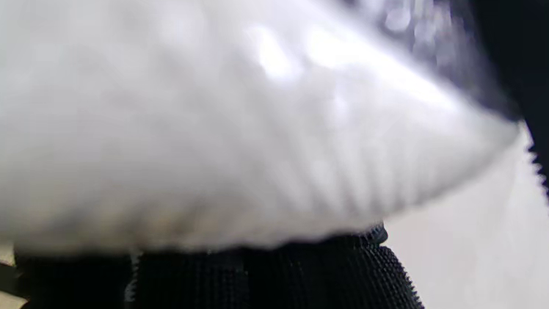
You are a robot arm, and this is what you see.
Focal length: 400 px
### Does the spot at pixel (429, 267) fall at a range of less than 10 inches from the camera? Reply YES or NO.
NO

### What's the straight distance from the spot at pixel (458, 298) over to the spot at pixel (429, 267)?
The distance is about 1.9 inches.

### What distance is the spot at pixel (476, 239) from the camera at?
That's 21.9 inches.

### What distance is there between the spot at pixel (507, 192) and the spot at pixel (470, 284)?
roughly 5.6 inches

